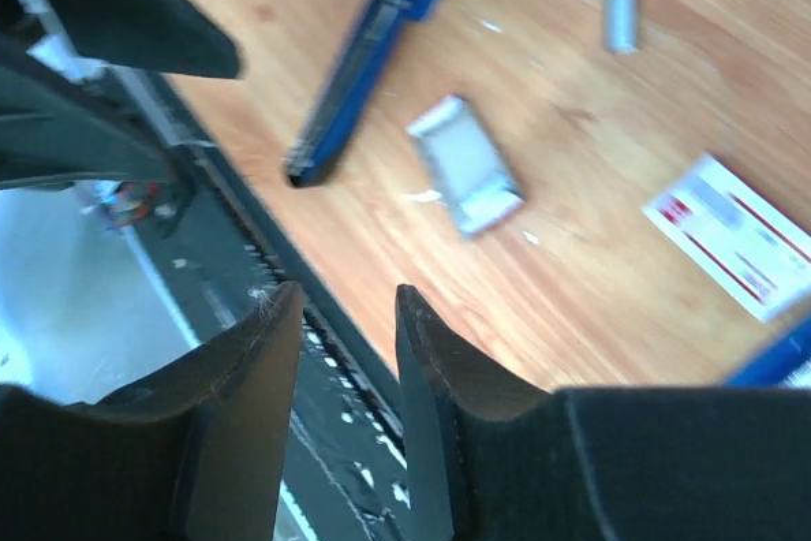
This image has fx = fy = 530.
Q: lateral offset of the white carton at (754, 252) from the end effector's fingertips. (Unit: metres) 0.176 m to the right.
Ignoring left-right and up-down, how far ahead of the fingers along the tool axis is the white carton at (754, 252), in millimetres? 61 mm.
